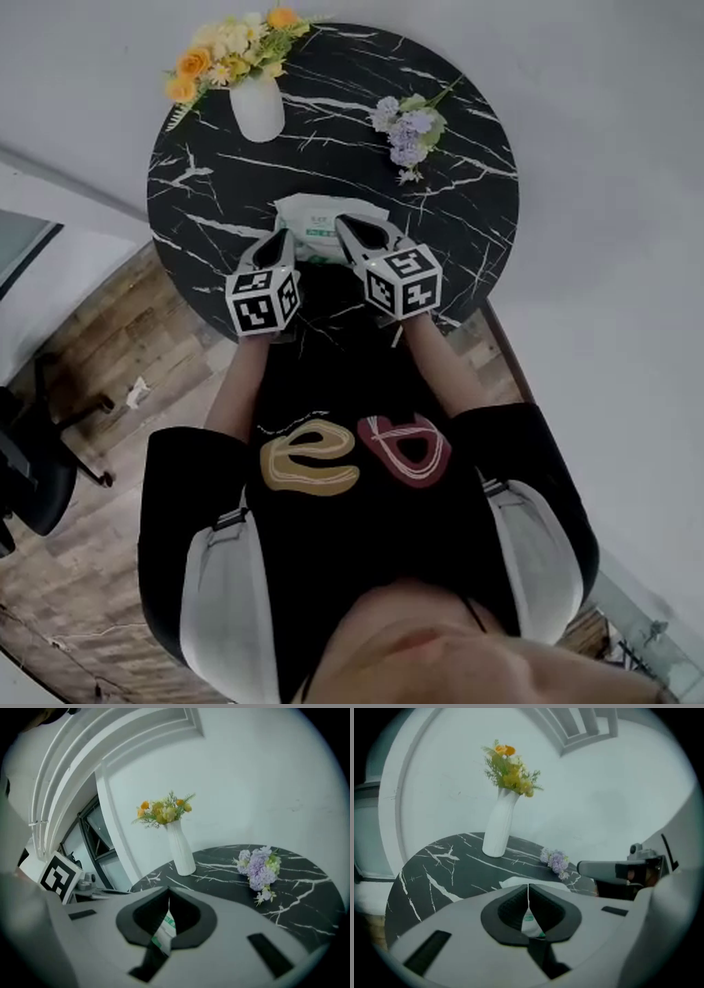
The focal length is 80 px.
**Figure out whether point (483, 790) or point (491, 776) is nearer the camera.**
Point (491, 776)

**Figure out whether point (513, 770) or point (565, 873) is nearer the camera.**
Point (513, 770)

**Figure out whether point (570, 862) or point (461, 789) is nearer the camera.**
Point (461, 789)

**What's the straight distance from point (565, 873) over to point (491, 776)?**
Approximately 0.450 meters

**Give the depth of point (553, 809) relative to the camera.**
Approximately 0.670 meters

